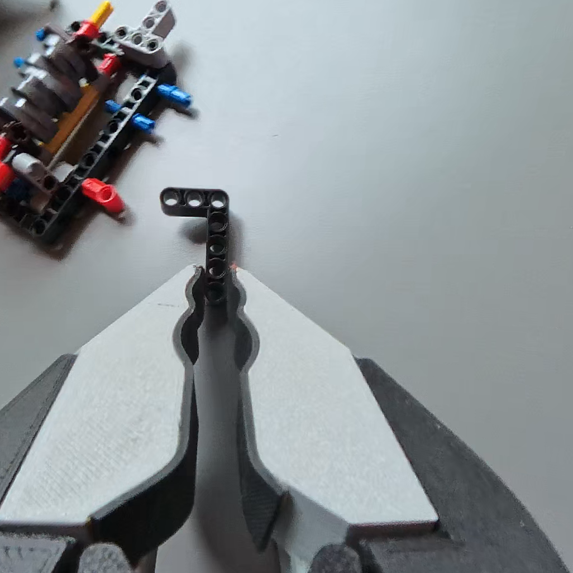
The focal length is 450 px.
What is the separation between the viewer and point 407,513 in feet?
0.22

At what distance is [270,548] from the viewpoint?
0.13m

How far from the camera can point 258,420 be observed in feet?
0.26

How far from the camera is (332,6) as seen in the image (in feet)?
0.60

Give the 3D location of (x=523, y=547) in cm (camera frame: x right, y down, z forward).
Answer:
(3.2, 3.6, 6.5)

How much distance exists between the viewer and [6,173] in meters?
0.15

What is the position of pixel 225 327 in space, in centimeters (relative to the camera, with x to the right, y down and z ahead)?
(-2.2, 1.4, 15.0)

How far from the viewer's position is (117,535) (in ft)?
0.20

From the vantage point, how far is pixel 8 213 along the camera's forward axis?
6.53 inches

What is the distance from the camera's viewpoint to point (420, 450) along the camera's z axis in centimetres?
7.8

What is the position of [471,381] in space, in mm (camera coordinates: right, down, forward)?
(51, 28, 138)

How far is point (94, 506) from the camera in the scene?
60 mm
